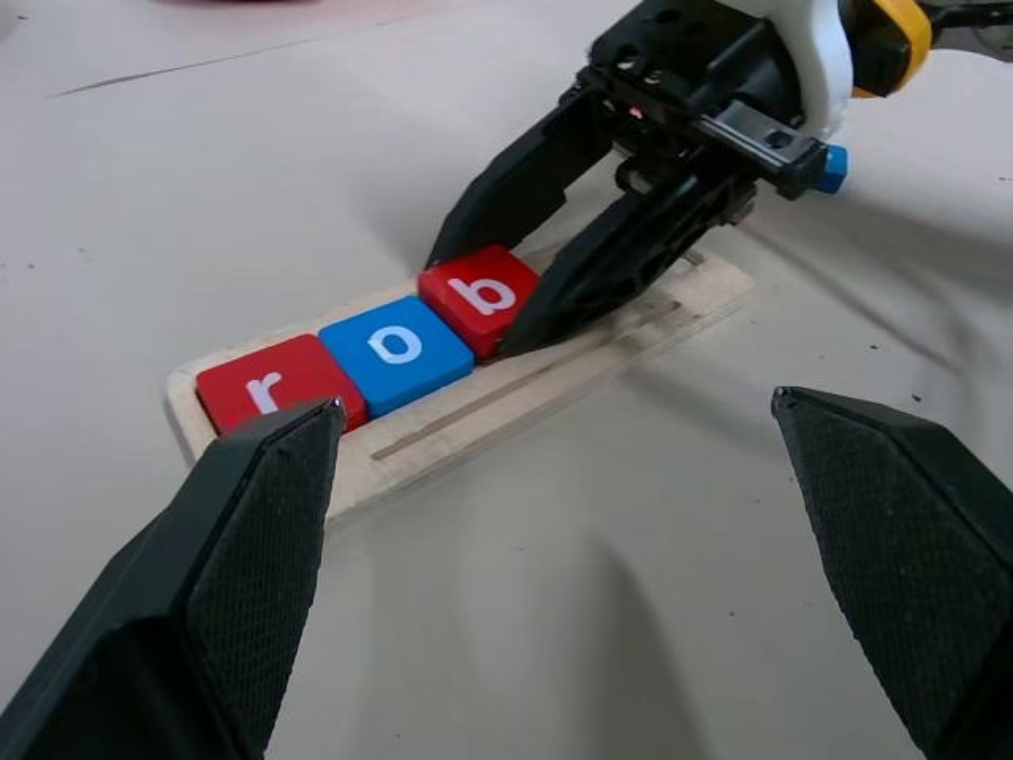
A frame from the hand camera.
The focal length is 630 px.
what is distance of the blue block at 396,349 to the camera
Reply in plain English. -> The depth is 16.8 centimetres.
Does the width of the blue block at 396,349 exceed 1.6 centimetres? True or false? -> true
